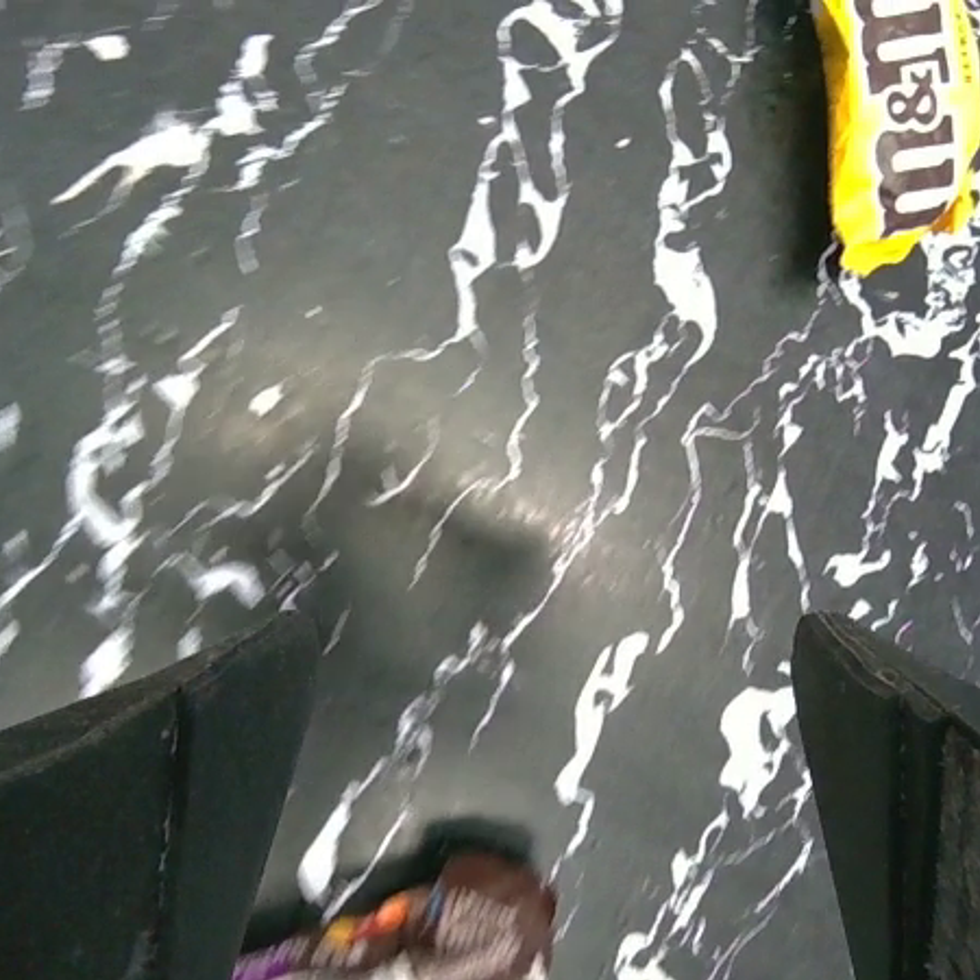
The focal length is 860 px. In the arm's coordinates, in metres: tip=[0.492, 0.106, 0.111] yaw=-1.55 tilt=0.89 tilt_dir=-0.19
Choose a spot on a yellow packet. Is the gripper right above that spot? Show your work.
Yellow packet: at (898, 55)
Where the gripper would land: (475, 586)
Offset right in the image: about 0.109 m
Offset up in the image: about 0.147 m
Image right, in the arm's axes = (cos(yaw), sin(yaw)) = (cos(-1.55), sin(-1.55)) = (0.021, -1.000)
Image up, in the arm's axes = (-sin(yaw), cos(yaw)) = (1.000, 0.021)
Move = offset right * image right + offset up * image up = 0.109 * (0.021, -1.000) + 0.147 * (1.000, 0.021) = (0.149, -0.106) m
New position = tip + move = (0.492, 0.106) + (0.149, -0.106) = (0.641, 0.000) m
Length of the move = sqrt(0.149^2 + (-0.106)^2) = 0.183 m
Lined up (within 0.02 m)? 0.183 >= 0.02, so no
